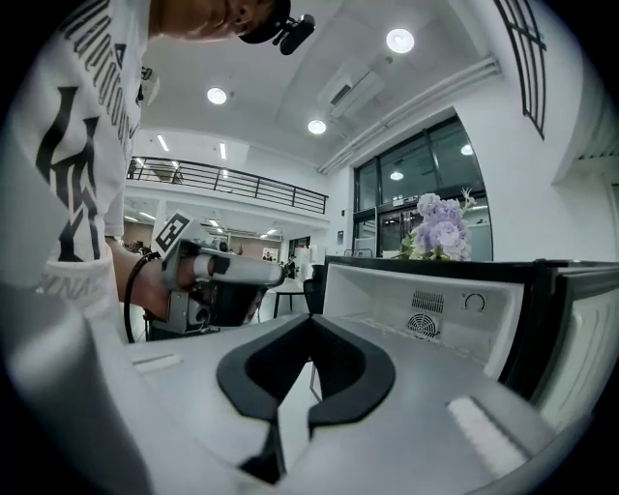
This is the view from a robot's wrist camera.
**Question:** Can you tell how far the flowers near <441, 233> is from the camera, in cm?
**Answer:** around 17.2 cm

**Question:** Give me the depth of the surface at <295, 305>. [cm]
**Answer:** around 339.9 cm

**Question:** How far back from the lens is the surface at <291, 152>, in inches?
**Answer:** around 185.1 in

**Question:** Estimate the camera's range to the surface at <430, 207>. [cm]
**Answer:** around 20.7 cm

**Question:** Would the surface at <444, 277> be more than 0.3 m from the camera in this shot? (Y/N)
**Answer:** N

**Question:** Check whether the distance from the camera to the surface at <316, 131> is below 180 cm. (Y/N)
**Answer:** N

